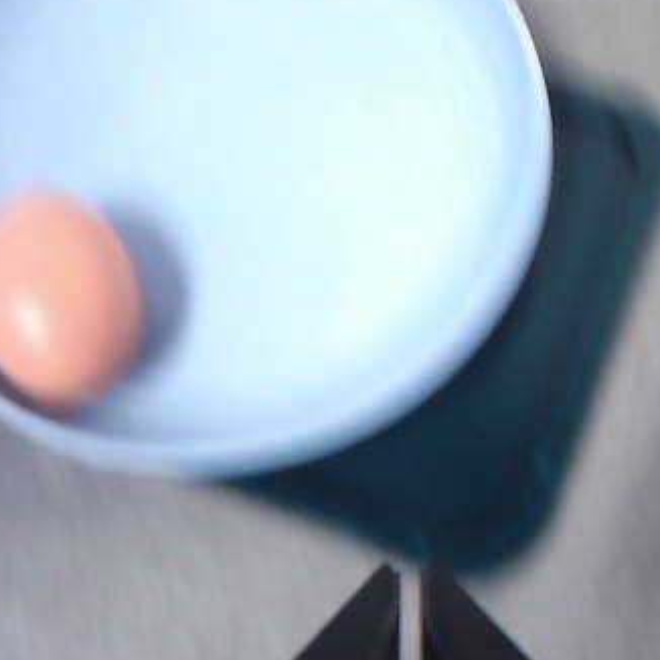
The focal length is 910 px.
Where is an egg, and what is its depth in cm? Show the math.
Position in the image: (53, 288)
Endpoints: (6, 199), (102, 391)
Size in pixels = sqrt((102 - 6)**2 + (391 - 199)**2) = 215 px
Real size ~ 6.2 cm
Distance from the camera = focal length * real size / size in pixels = 910 * 6.2 / 215 = 26.2 cm
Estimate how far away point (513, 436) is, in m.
0.264
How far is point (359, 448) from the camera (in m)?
0.265
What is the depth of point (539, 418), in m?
0.264
